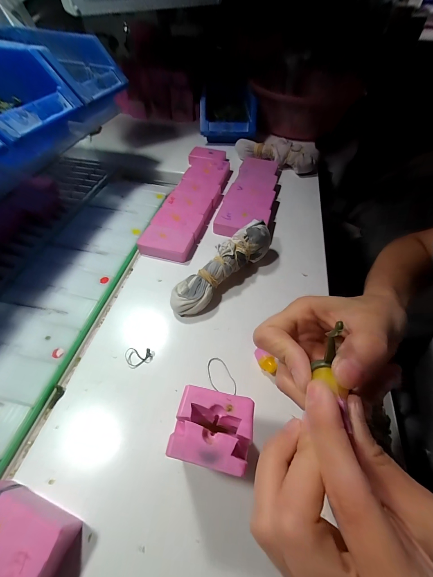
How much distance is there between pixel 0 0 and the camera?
0.430 meters

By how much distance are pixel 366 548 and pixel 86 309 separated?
284 millimetres

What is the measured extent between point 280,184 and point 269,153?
77mm

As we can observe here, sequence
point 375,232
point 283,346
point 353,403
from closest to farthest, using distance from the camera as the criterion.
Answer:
1. point 353,403
2. point 283,346
3. point 375,232

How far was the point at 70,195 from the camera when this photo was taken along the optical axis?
42.2 centimetres

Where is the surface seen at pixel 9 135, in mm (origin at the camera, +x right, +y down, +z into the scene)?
(-195, -145, 231)

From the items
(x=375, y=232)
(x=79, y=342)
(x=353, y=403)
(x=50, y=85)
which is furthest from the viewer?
(x=375, y=232)

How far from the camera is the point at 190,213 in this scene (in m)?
0.375

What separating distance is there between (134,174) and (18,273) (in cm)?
30.0

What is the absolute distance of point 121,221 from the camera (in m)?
0.375

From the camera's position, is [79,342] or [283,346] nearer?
[283,346]

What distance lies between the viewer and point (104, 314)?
0.933 feet

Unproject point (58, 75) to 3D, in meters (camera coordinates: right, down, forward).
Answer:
(-0.186, -0.251, 0.288)

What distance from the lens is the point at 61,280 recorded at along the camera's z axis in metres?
0.298

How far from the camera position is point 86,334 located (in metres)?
0.265

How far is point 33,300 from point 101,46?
0.371 meters

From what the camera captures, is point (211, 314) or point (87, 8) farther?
point (87, 8)

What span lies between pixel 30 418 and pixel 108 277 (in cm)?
16.0

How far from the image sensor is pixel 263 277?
0.323 metres

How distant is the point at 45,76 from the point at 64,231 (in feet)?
0.589

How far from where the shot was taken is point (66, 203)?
40.6cm

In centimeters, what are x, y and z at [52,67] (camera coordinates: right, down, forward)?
(-19.1, -25.8, 28.5)

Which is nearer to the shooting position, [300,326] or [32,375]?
[300,326]
